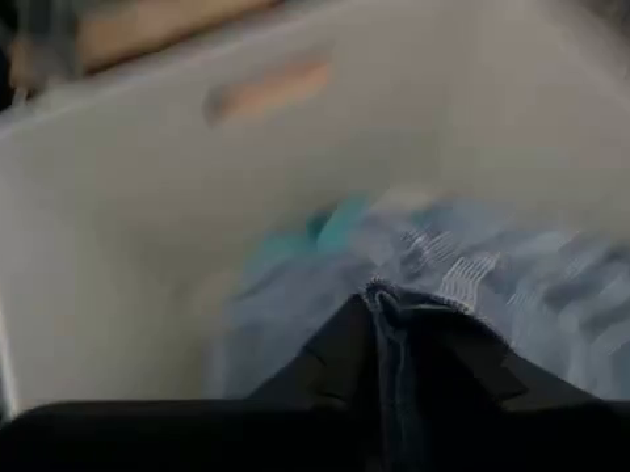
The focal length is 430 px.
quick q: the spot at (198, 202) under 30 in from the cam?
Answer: yes
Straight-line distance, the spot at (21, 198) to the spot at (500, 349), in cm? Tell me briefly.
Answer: The real-world distance between the spot at (21, 198) and the spot at (500, 349) is approximately 22.1 cm.
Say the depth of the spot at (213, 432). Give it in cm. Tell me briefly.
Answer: The camera sees the spot at (213, 432) at a depth of 3.6 cm.
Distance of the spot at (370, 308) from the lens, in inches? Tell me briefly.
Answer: The estimated depth of the spot at (370, 308) from the camera is 3.7 in.
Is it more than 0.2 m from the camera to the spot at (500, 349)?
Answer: no
